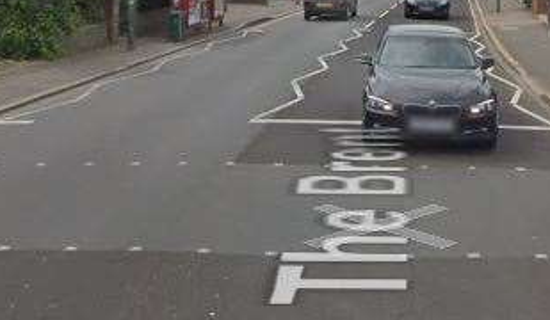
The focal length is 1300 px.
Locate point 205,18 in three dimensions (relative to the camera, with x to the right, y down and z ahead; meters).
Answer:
(-2.17, -4.43, 40.77)

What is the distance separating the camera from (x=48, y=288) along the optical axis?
9.03 m

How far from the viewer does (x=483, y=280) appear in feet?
30.4

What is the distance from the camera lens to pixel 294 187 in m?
13.3

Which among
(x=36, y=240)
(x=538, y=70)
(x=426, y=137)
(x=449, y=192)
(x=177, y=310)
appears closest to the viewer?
(x=177, y=310)

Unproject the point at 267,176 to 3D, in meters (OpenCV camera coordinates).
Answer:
(-0.07, 0.18, 14.00)

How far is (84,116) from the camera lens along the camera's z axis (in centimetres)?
1972

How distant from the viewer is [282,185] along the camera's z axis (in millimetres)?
13409

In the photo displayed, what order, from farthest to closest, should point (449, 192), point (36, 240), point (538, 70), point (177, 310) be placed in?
point (538, 70) > point (449, 192) > point (36, 240) > point (177, 310)

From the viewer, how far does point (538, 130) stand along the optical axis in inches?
713

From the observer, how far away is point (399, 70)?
55.5 ft

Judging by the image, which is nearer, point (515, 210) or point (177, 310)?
point (177, 310)

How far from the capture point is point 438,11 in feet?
157

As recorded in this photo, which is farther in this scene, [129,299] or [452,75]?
[452,75]

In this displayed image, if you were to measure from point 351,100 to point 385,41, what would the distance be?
3.43 metres

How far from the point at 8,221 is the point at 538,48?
23033mm

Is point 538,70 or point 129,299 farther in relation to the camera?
point 538,70

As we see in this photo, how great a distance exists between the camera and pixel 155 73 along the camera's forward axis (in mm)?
27220

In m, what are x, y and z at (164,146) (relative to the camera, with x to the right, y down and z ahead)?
(-1.36, -0.17, 16.24)

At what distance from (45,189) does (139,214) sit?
1.81 m

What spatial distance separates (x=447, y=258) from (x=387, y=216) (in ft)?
5.96

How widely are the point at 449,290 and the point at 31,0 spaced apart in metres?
21.3

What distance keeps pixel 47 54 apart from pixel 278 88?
23.9 ft
